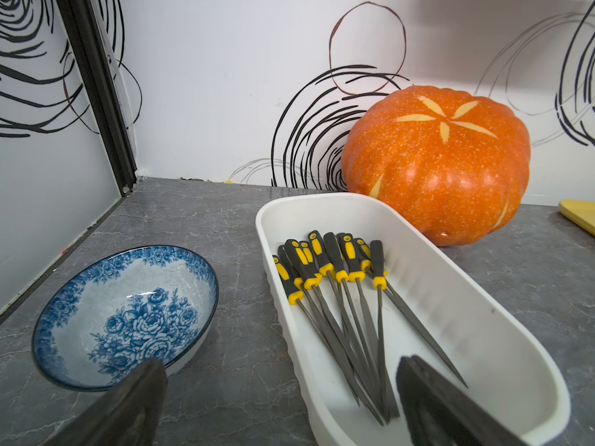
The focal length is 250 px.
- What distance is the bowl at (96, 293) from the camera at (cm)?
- 19.4 cm
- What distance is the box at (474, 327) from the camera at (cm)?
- 21.6 cm
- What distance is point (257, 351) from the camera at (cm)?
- 21.6 cm
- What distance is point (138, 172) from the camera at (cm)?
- 46.7 cm
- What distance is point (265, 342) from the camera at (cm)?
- 22.3 cm
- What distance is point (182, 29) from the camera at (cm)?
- 37.5 cm
